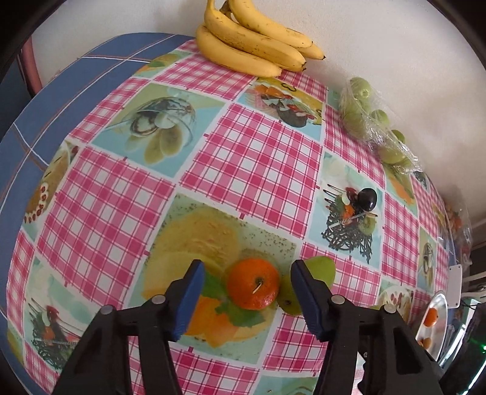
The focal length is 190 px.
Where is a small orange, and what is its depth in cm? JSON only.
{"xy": [254, 280], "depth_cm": 11.7}
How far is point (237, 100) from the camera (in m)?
0.202
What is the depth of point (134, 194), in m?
0.141
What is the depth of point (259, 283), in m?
0.116
